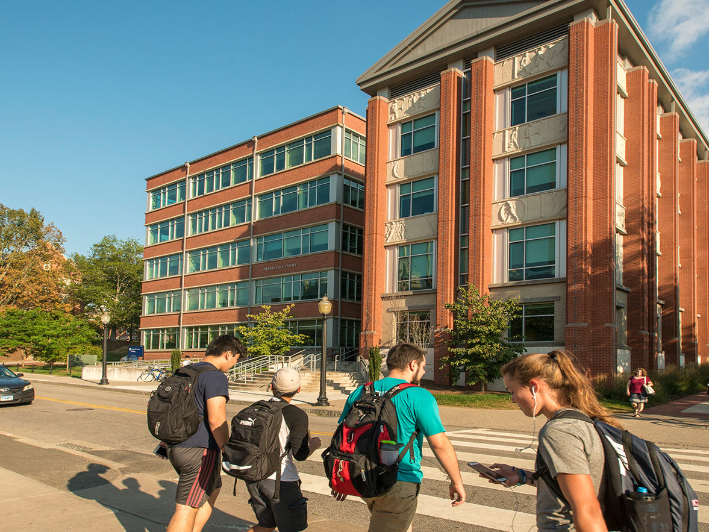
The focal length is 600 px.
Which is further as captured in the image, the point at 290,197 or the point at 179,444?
the point at 290,197

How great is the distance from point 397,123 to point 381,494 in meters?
29.1

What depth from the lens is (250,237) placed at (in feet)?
137

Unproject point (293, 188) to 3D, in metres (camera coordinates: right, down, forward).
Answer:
(-3.97, -5.01, 39.32)

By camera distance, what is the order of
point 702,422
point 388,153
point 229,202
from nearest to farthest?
point 702,422 → point 388,153 → point 229,202

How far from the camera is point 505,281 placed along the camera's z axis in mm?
26111

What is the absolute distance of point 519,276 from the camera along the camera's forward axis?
1018 inches

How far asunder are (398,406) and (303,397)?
20.9 m

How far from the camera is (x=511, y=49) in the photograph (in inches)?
1081

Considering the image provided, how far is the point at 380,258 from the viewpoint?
30464mm

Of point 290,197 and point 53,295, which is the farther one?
point 53,295

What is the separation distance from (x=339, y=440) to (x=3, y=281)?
242ft

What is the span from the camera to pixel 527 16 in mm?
26069

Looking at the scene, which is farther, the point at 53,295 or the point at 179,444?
the point at 53,295

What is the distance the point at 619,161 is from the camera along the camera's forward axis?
26.7 metres

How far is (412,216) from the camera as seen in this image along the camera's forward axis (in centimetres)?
2972

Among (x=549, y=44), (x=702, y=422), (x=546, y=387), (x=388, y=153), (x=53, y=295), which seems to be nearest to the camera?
(x=546, y=387)

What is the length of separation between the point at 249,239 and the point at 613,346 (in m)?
26.1

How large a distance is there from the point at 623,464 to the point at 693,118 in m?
41.2

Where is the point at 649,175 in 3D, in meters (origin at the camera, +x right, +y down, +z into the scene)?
(13.56, -4.14, 27.24)

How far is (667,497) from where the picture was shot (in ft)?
6.96

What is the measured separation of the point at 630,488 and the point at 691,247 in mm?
38366

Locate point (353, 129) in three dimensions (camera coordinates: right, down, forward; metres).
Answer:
(-0.04, -8.68, 38.44)
